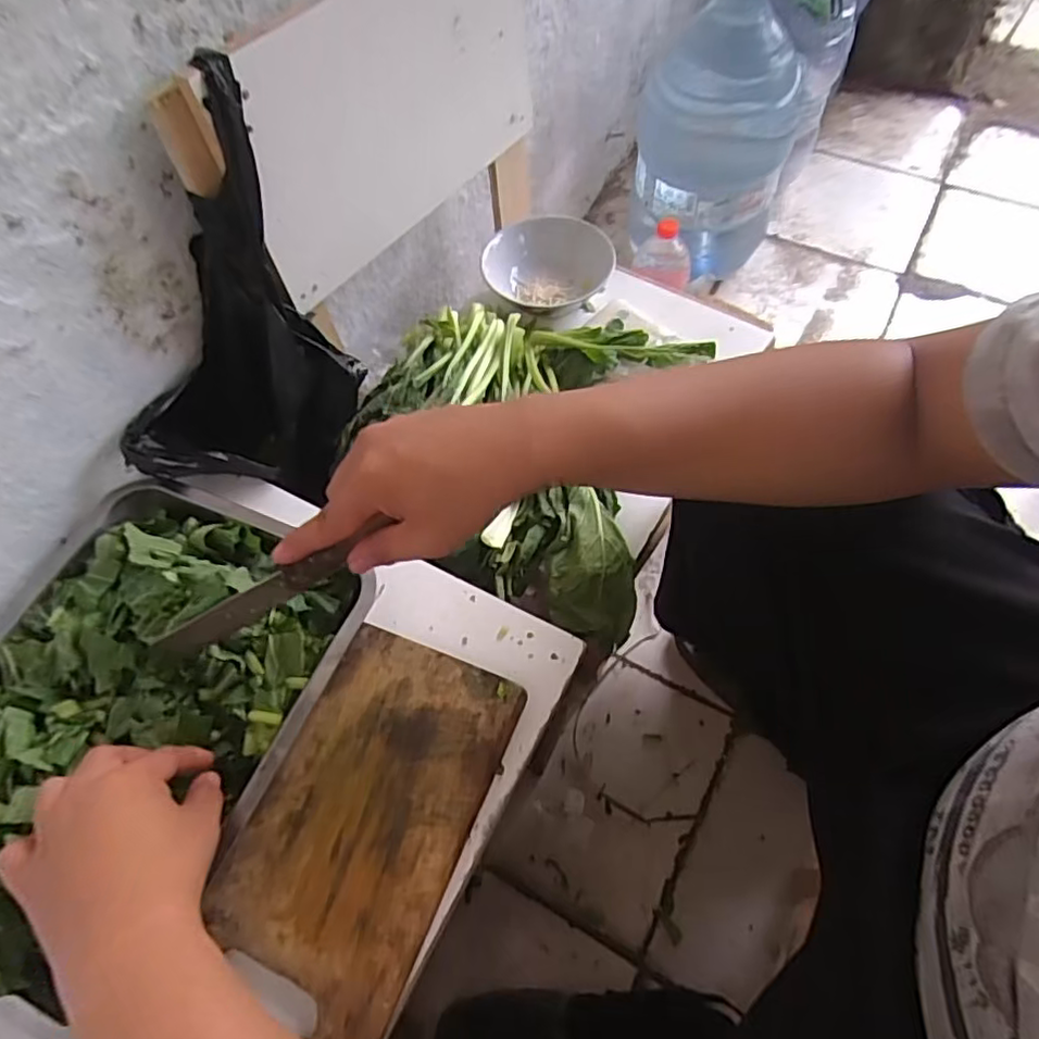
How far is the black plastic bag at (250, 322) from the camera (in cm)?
56.6
